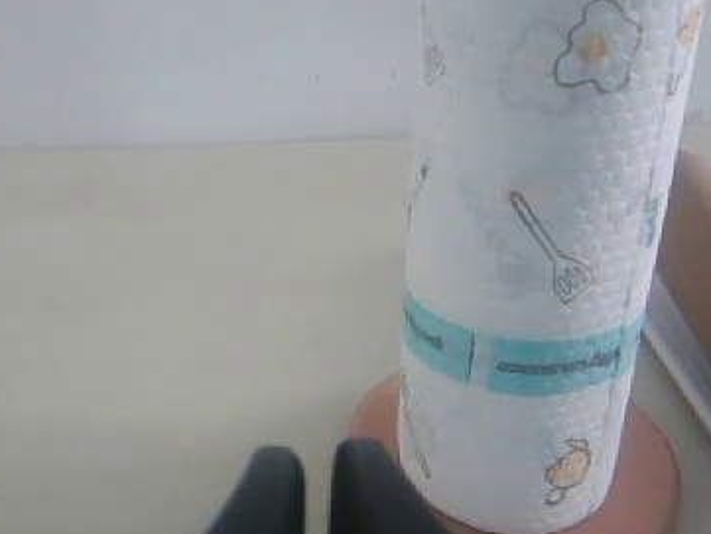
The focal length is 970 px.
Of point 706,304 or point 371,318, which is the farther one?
point 371,318

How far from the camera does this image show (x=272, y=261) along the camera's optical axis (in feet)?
1.79

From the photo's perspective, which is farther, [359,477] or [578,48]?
[578,48]

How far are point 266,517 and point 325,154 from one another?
0.59 m

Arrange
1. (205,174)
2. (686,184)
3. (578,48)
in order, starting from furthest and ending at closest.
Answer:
(205,174)
(686,184)
(578,48)

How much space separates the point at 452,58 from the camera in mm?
249

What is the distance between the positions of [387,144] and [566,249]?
0.43 meters

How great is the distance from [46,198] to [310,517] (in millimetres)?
543

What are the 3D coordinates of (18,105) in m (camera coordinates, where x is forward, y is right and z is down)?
(0.643, -0.224, -0.107)

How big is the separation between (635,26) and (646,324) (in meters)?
0.28

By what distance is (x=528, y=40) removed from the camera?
0.772 feet

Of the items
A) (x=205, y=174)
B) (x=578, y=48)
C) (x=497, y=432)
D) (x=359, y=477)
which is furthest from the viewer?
(x=205, y=174)

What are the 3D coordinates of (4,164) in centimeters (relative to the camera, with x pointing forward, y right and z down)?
(64.5, -23.5, -6.8)

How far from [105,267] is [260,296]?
9.3 cm

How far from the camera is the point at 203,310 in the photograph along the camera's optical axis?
498 millimetres

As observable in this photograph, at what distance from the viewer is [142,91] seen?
65.1 cm

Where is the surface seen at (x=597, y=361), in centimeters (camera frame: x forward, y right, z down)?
(29.2, 7.2, 2.8)

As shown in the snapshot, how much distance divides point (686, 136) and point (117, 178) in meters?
0.40

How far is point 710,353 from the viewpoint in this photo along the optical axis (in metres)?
0.44

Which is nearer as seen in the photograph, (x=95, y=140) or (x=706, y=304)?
(x=706, y=304)

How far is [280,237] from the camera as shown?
1.864ft

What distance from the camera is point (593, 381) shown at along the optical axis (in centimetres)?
29.7

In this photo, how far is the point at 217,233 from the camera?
1.874 feet
